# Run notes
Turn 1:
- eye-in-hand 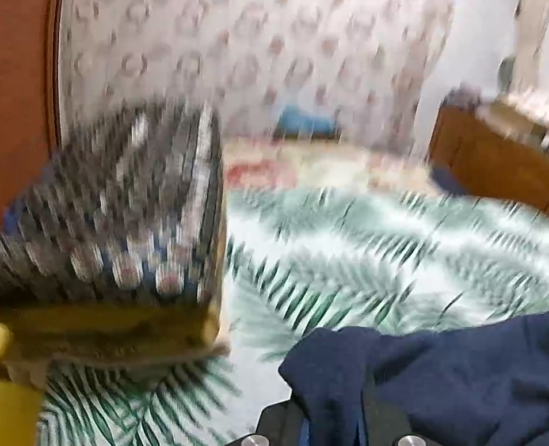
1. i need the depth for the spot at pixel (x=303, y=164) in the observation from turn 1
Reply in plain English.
Approximately 1.28 m.
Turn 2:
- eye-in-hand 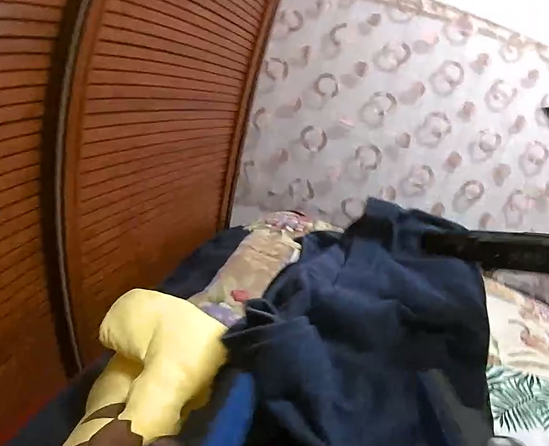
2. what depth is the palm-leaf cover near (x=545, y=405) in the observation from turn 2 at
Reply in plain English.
Depth: 0.26 m.
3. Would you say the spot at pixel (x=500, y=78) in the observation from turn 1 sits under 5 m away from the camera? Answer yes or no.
yes
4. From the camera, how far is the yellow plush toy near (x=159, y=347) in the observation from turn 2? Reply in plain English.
That's 0.33 m.
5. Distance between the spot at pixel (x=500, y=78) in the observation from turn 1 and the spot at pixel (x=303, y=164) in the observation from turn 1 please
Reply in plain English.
1.71 m or so.
